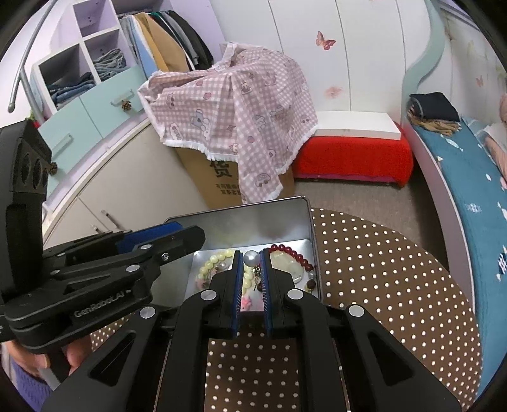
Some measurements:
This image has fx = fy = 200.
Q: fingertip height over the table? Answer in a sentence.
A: The fingertips are 7.0 centimetres off the table.
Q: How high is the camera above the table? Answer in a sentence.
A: The camera is 18.5 centimetres above the table.
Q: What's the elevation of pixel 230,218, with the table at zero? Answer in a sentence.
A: Relative to the table, the height of pixel 230,218 is 5.5 centimetres.
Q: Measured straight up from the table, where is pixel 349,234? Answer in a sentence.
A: Pixel 349,234 is 0.0 centimetres above the table.
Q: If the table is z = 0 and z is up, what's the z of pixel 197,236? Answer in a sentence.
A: Relative to the table, the height of pixel 197,236 is 8.7 centimetres.
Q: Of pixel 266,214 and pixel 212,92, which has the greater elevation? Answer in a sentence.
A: Of pixel 266,214 and pixel 212,92, pixel 212,92 is higher.
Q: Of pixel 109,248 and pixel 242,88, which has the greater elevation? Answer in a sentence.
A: The one that's higher is pixel 109,248.
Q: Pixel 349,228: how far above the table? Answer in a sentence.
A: Pixel 349,228 is 0.0 centimetres above the table.
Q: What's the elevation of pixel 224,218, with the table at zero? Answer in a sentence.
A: Measured up from the table, pixel 224,218 is at 5.6 centimetres.
